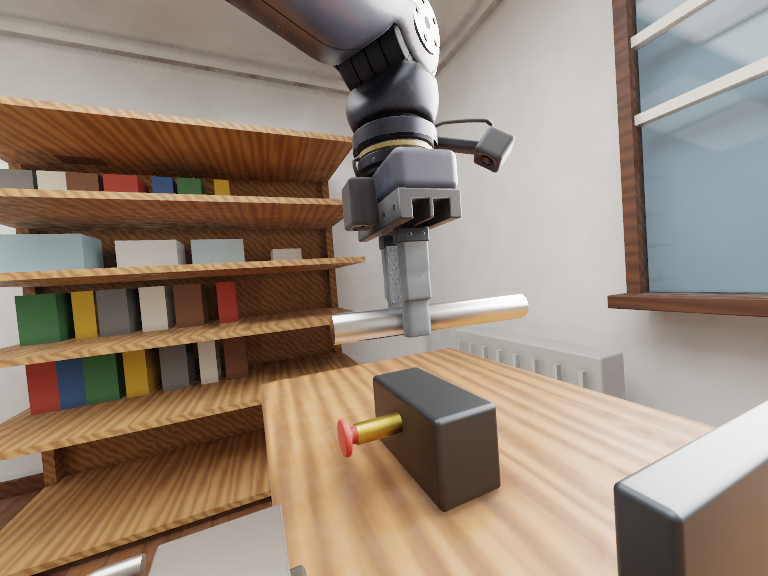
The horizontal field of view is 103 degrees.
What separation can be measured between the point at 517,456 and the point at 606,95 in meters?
1.559

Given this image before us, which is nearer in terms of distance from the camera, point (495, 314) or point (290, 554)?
point (495, 314)

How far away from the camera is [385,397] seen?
1.709ft

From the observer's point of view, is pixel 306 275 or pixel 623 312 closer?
pixel 623 312

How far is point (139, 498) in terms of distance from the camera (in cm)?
156.3

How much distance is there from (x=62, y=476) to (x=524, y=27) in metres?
3.623

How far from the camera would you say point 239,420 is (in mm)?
2183

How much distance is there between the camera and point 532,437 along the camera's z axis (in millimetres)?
543

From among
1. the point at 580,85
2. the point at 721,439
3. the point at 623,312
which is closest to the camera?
the point at 721,439

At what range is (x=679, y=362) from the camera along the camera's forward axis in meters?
1.168

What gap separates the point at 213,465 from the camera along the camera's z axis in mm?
1808

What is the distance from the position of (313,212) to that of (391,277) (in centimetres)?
168.1

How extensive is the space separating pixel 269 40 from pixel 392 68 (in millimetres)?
2453

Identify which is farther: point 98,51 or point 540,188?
point 98,51

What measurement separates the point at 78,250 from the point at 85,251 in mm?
34

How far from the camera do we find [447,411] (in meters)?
0.403

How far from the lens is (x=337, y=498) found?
428 millimetres

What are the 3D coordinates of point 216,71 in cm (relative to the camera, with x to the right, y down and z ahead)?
(-118.0, -152.6, 217.2)

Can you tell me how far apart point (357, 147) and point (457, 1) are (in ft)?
7.604

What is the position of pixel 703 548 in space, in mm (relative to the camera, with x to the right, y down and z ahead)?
(104, 85, 100)

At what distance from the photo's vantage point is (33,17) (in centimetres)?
174.4

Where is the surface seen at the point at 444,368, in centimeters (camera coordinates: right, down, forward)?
(19.1, 25.5, 97.6)

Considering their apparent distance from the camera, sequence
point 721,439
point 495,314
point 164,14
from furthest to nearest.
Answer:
1. point 164,14
2. point 495,314
3. point 721,439
